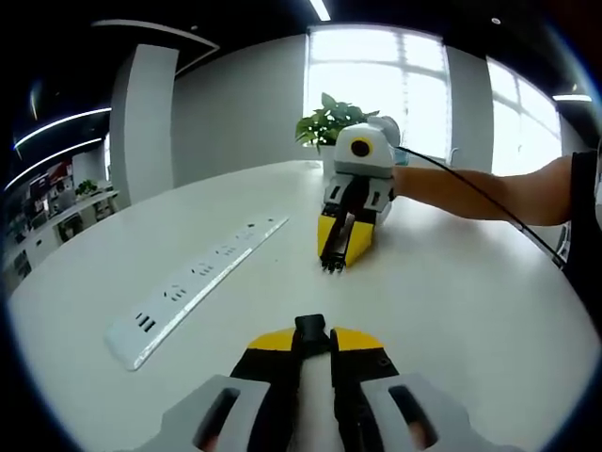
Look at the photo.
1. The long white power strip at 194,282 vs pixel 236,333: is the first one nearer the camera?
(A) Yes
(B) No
(B)
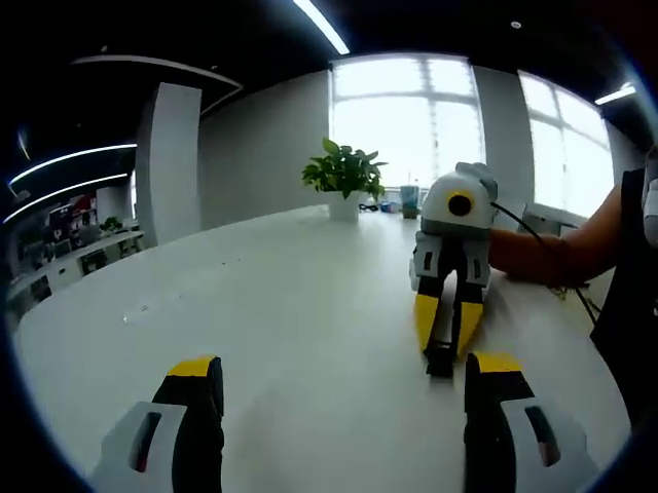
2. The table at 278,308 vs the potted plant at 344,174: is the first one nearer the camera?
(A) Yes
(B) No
(A)
